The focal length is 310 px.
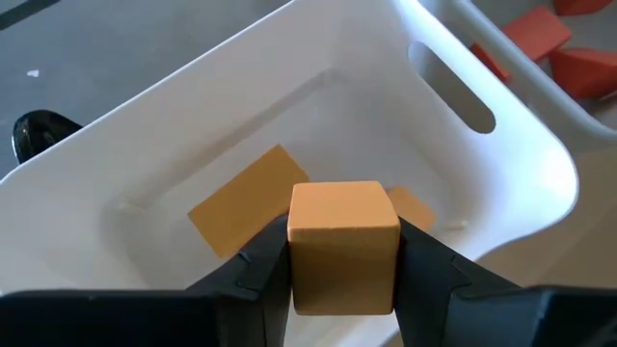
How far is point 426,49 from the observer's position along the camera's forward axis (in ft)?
0.503

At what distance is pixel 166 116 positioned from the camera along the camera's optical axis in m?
0.143

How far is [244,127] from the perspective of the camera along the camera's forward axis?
194 mm

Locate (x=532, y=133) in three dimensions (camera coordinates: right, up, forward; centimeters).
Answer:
(9.2, 1.8, 12.8)

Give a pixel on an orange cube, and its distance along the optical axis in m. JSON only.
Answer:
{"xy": [343, 240], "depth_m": 0.081}

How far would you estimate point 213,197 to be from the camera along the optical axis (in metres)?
0.163

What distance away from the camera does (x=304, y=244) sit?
0.082 m

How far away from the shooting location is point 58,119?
7.14 inches

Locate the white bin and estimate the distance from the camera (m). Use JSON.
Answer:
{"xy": [501, 208], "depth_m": 0.153}

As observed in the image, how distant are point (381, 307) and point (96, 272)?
14.0cm

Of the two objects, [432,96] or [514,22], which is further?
[514,22]

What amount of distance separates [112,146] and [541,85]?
188mm

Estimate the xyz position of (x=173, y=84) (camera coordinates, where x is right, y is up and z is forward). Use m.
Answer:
(-0.058, 0.039, 0.130)

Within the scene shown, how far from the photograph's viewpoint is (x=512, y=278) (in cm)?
18.3

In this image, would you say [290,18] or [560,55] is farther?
[560,55]

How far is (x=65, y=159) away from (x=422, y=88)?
168mm

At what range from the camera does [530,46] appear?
0.189m

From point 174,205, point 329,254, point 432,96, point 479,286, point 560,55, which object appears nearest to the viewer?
point 479,286
